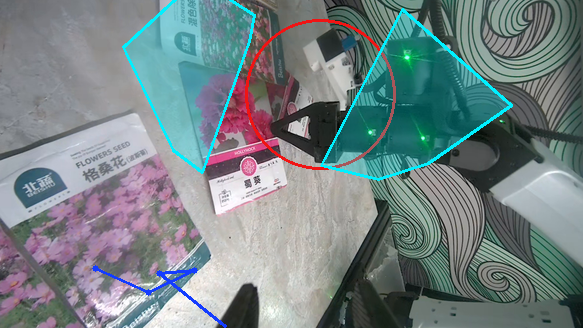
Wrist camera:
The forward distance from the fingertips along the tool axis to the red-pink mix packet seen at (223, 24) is 12.0 in.
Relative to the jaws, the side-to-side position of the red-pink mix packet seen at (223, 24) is 4.3 in to the left.
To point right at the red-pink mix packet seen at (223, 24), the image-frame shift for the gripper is up.
